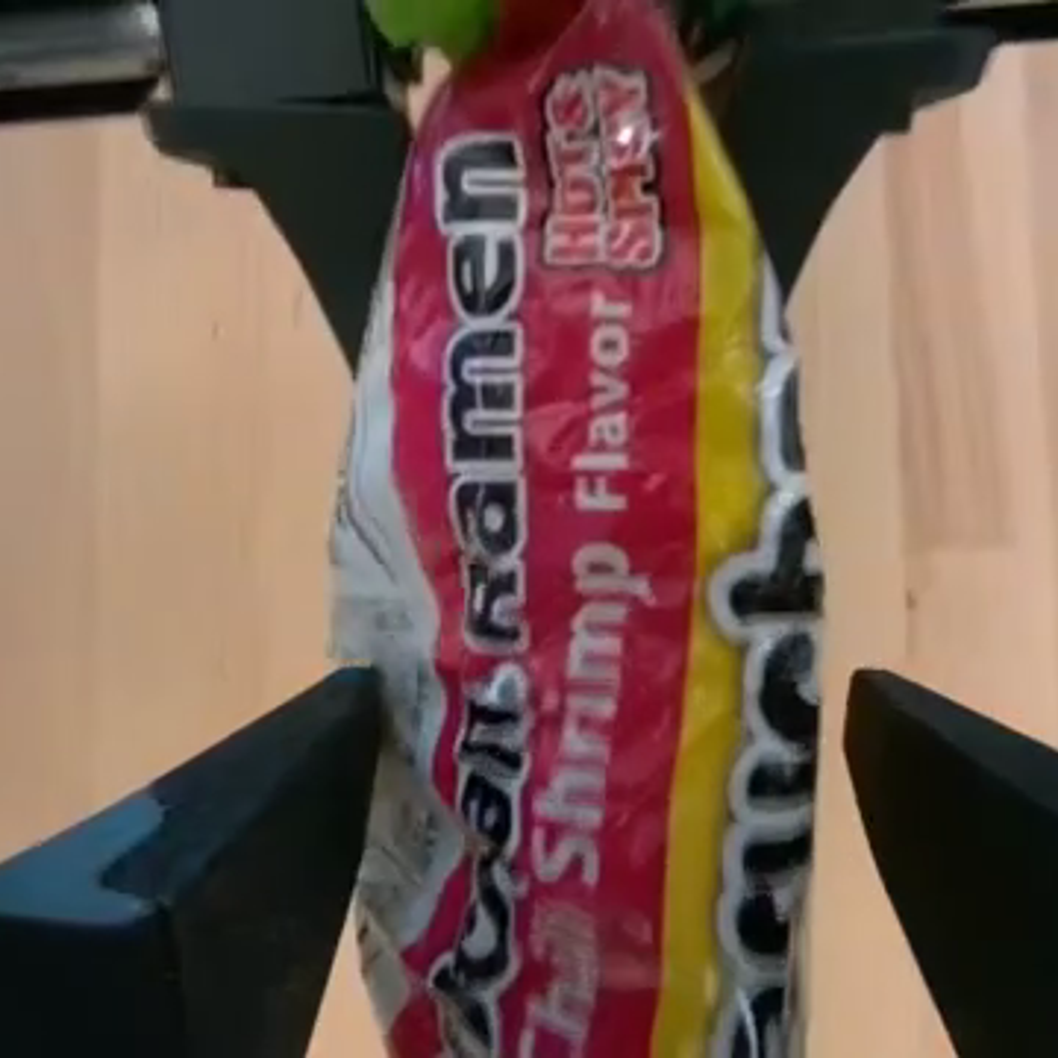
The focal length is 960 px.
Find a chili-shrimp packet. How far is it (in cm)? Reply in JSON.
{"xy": [586, 530], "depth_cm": 9.2}
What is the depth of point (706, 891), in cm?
9.0
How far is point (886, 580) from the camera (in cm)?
28.7
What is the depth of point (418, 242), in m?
0.098
